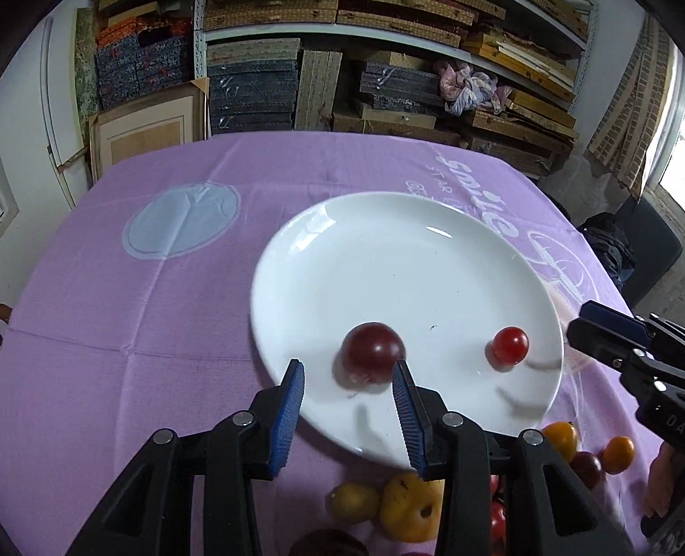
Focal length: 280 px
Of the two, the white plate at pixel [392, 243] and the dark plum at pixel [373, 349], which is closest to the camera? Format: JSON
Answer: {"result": "dark plum"}
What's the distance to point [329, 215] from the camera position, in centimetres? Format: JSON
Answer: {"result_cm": 25.1}
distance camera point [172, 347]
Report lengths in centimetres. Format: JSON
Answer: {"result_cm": 17.9}
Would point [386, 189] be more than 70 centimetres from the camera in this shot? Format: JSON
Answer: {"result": false}
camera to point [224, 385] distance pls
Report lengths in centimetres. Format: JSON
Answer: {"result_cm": 16.7}
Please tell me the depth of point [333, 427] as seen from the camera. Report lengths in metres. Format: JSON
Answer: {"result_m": 0.127}
